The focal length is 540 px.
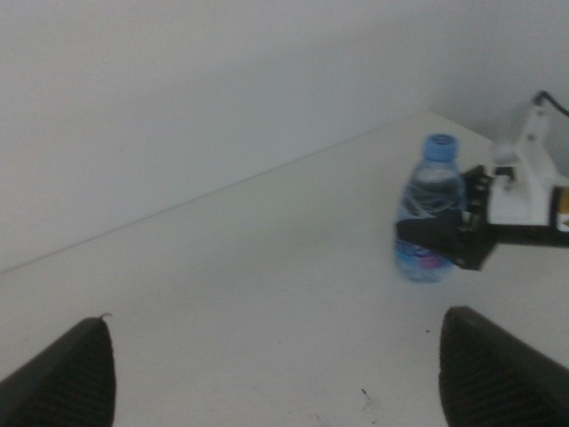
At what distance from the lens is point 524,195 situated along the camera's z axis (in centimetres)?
47.6

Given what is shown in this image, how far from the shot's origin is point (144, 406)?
1.580 ft

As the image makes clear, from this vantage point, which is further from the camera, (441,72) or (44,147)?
(441,72)

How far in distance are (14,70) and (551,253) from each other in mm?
611

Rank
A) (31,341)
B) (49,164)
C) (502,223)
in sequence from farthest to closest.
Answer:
(49,164)
(31,341)
(502,223)

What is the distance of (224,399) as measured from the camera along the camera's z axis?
48.6 cm

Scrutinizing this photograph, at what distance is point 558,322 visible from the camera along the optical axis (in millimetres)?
554

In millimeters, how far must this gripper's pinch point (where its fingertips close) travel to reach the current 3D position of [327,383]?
403

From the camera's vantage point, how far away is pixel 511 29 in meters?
0.913

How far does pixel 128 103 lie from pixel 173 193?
0.478ft

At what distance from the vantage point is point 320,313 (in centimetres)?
56.5

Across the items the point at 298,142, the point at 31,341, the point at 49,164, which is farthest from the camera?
the point at 298,142

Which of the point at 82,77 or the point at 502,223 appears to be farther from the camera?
the point at 82,77

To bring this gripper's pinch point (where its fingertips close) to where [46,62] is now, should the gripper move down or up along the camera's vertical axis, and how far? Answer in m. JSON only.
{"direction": "up", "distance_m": 0.180}

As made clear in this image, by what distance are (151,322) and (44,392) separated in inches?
19.45

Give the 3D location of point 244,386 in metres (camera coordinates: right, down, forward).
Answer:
(-0.037, 0.160, 0.497)

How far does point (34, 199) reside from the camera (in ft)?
1.962

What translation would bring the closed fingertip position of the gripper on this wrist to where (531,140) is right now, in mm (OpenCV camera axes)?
(211, -91, 349)

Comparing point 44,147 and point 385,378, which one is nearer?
point 385,378

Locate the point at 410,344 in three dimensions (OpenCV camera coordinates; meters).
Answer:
(0.124, 0.129, 0.533)

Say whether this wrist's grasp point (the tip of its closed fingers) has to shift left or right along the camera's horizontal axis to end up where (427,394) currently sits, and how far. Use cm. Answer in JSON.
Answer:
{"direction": "right", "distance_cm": 12.9}

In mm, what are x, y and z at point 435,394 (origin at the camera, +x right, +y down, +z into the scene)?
(136, 163, 489)

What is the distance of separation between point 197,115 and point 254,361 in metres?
0.311

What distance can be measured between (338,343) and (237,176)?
309 millimetres

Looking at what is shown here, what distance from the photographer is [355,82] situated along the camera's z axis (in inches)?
31.14

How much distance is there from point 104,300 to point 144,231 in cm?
11.8

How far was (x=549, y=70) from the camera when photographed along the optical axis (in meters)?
0.885
